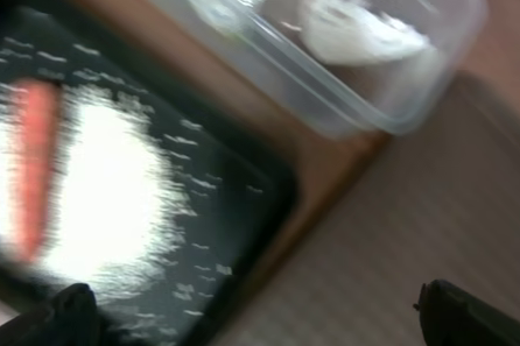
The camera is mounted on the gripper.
axial distance tip to the carrot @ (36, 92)	18.9 cm
the black tray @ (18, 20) distance from fingertips	30.6 cm
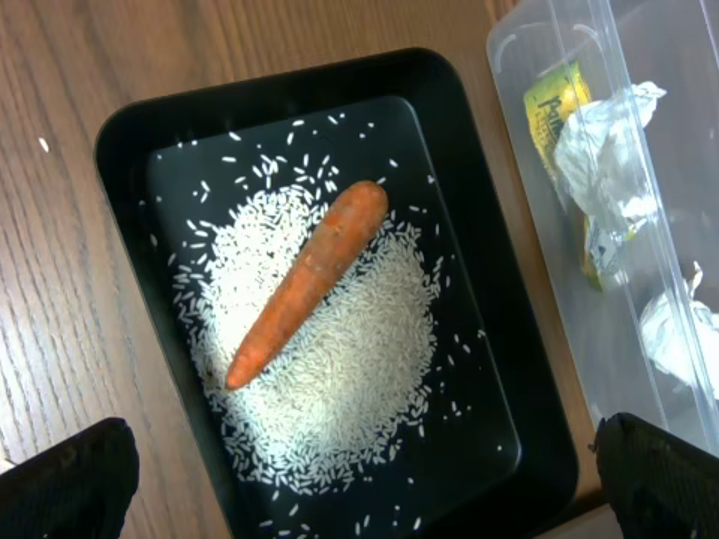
axial distance tip to the carrot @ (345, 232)	16.2 cm
the black tray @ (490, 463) distance from fingertips	24.0 cm
